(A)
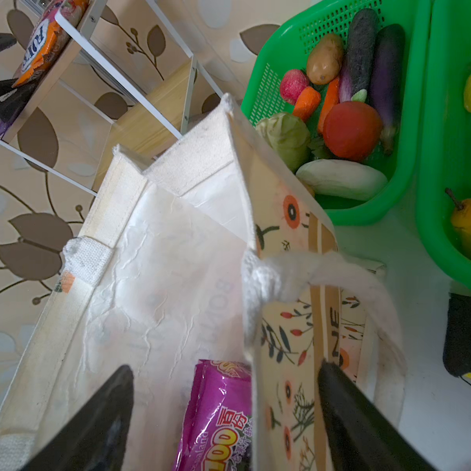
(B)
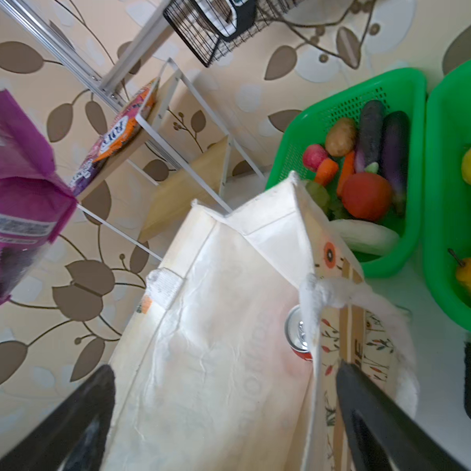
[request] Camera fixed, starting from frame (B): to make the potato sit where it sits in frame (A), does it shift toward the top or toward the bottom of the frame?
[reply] Toward the top
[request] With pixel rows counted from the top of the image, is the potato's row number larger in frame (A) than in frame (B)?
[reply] No
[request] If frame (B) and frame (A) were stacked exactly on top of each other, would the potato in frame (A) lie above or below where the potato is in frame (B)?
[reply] Above
